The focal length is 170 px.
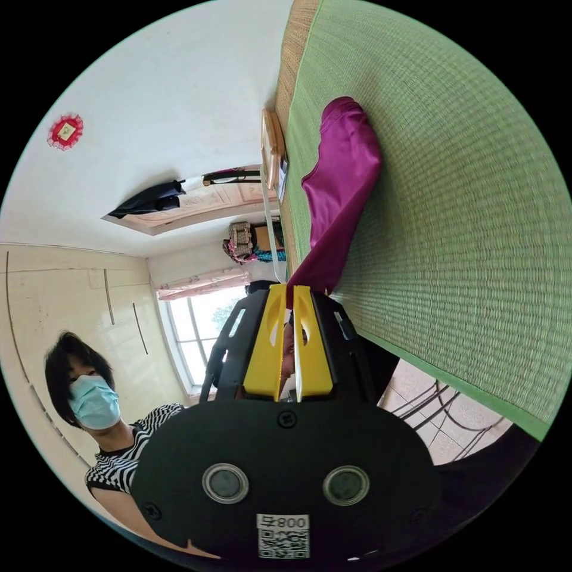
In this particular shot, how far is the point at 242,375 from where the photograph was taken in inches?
2.52

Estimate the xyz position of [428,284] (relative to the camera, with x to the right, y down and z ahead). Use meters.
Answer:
(0.167, -0.009, 0.147)

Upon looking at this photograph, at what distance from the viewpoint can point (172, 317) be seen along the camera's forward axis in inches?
139.47

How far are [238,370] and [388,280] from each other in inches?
9.59

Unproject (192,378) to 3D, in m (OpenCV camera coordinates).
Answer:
(-2.455, 2.333, 3.800)

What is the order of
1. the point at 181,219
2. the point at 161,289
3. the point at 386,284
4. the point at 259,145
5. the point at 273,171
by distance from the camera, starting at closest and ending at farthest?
1. the point at 386,284
2. the point at 273,171
3. the point at 259,145
4. the point at 181,219
5. the point at 161,289

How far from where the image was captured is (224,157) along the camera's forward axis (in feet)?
3.243

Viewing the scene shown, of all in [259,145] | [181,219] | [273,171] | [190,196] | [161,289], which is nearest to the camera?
[273,171]

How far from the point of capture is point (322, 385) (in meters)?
0.061

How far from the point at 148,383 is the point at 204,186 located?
12.024ft

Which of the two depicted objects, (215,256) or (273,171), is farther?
(215,256)

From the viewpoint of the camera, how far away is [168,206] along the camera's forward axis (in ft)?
4.107

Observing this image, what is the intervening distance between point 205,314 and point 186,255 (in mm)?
1411

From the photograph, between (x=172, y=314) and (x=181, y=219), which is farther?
(x=172, y=314)

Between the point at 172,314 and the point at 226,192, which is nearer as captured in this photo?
the point at 226,192

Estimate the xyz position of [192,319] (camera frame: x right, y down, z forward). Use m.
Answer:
(-2.152, 0.648, 3.590)

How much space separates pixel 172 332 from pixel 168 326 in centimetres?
18.6

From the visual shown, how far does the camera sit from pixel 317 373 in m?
0.066

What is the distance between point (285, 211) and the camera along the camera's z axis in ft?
3.029

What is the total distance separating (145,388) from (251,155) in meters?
4.068

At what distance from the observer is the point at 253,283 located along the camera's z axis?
10.822 feet

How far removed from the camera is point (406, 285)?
186mm

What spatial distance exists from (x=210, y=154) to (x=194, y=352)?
4.147m
